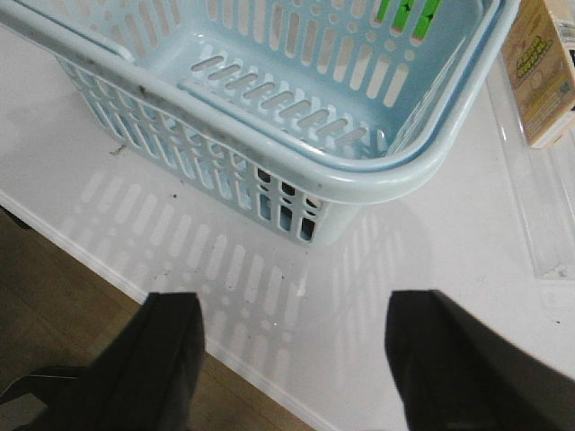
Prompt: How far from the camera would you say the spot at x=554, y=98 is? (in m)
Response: Along the camera's viewing axis, the spot at x=554, y=98 is 0.422 m out.

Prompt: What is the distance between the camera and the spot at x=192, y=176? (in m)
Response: Along the camera's viewing axis, the spot at x=192, y=176 is 0.395 m out.

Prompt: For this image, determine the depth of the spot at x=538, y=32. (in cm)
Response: From the viewpoint of this photo, the spot at x=538, y=32 is 44.8 cm away.

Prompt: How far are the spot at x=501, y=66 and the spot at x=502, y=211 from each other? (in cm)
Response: The spot at x=502, y=211 lies at a distance from the spot at x=501, y=66 of about 18.7 cm.

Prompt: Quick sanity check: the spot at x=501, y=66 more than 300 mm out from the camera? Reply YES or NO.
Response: YES

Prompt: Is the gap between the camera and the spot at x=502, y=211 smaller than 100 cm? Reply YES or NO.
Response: YES

